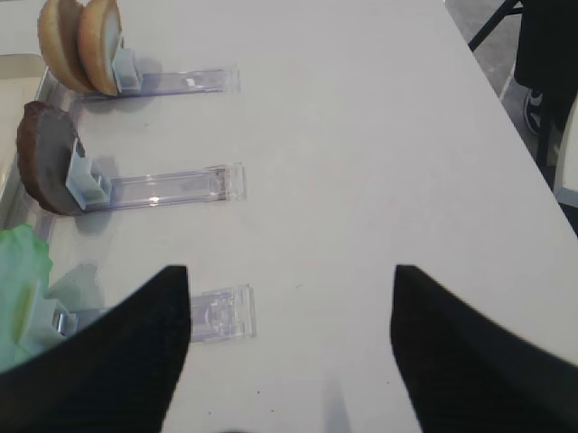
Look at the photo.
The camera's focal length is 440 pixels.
Of the spot at (492,309) and the spot at (403,332), which lies nearer to the camera? -> The spot at (403,332)
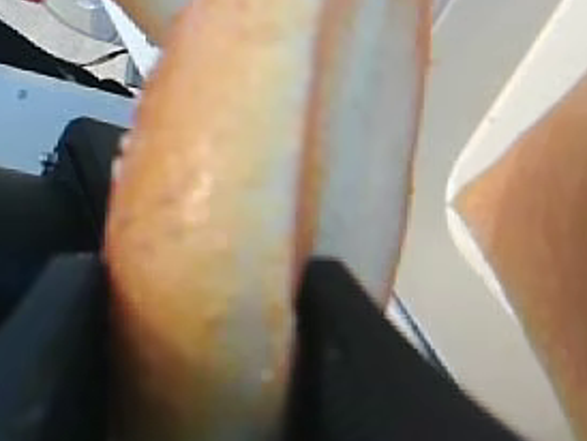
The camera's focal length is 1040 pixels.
Of the spot at (371,281) and the spot at (213,18), which lies nearer to the camera? -> The spot at (213,18)
